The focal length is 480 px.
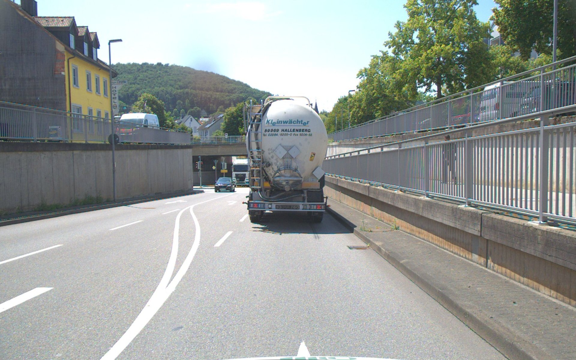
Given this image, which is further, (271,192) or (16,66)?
(16,66)

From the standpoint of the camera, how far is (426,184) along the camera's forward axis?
10.8m

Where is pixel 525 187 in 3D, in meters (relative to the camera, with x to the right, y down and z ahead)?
(3.06, 0.13, 6.38)

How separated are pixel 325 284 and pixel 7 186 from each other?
14.1 metres

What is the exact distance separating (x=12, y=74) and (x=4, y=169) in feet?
89.5

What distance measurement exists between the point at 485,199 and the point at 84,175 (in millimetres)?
20095

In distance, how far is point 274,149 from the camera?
555 inches

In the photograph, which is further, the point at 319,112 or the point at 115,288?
the point at 319,112

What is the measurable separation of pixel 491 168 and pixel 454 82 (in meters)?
23.8

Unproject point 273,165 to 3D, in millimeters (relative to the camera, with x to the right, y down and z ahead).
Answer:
(-552, -326, 14165)

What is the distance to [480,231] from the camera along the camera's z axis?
7.47 meters

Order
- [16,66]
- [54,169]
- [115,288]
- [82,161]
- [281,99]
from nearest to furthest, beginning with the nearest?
[115,288] < [281,99] < [54,169] < [82,161] < [16,66]

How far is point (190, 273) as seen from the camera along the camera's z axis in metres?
7.72

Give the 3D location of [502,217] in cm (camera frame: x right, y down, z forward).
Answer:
(291, 54, 672)

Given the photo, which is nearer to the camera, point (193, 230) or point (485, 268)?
point (485, 268)

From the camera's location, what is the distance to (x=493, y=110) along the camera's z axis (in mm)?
15634

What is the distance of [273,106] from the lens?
1438 cm

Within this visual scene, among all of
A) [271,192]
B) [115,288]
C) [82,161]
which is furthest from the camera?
[82,161]

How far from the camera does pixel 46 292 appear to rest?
252 inches

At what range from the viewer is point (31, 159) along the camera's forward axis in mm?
18227

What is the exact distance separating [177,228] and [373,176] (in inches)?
277

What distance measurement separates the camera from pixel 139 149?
31.7 meters

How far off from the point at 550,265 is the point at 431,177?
4909 millimetres
